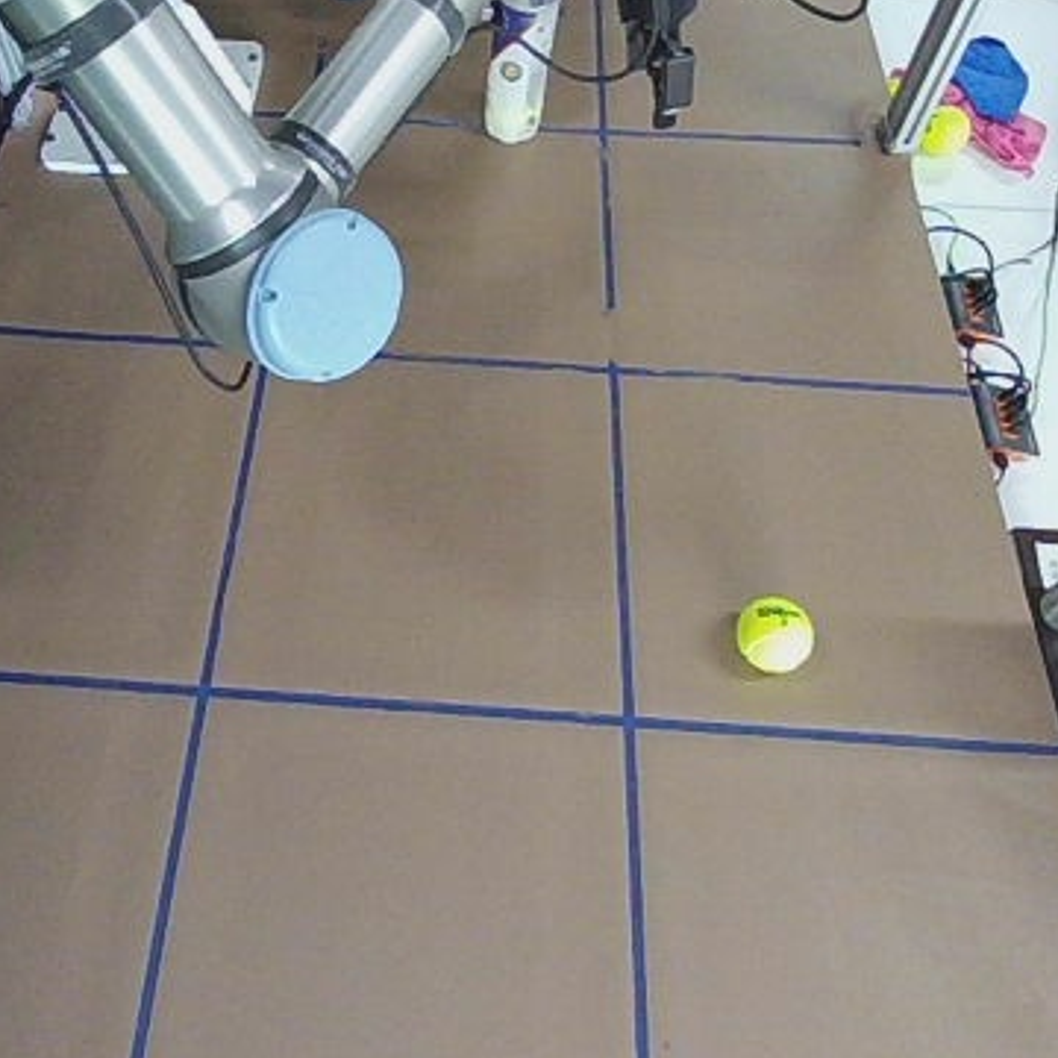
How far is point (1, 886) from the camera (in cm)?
92.5
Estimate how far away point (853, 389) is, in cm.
122.2
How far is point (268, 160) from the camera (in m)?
0.708
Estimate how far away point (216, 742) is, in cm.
99.5
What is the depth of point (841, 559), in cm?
110.1
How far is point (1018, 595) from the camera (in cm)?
107.9
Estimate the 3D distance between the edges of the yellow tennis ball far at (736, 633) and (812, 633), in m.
0.068
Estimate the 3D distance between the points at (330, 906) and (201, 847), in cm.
12.3
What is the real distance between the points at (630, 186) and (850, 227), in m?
0.278
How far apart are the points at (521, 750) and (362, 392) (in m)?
0.427
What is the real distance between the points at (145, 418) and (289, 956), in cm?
56.2
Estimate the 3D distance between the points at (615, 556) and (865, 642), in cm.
25.0
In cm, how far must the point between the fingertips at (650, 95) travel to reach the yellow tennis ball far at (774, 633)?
54.2
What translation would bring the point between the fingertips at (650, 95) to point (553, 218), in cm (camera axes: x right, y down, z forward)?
-6.3, 8.4, 26.6
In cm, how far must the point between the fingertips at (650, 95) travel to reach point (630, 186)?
29.9
